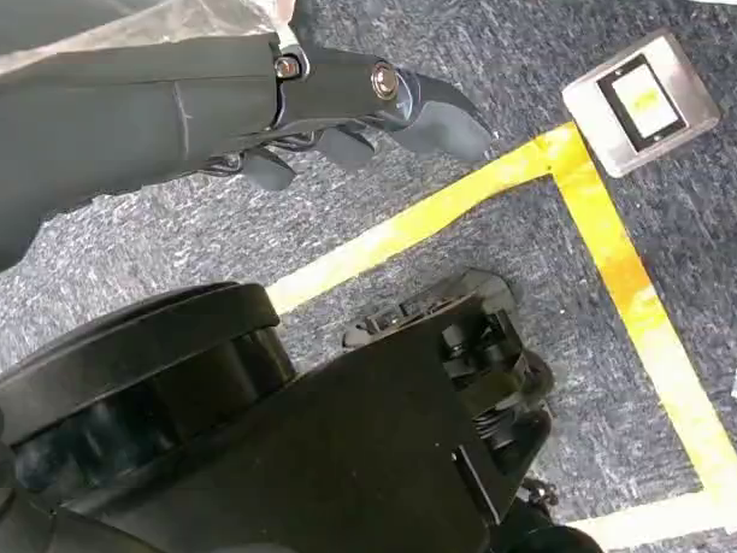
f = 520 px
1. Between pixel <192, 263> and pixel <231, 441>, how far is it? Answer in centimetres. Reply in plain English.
roughly 69.6 centimeters
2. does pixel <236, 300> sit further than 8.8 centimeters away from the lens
Yes.
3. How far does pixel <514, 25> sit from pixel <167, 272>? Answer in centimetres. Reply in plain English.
Straight line: 61.0 centimeters.
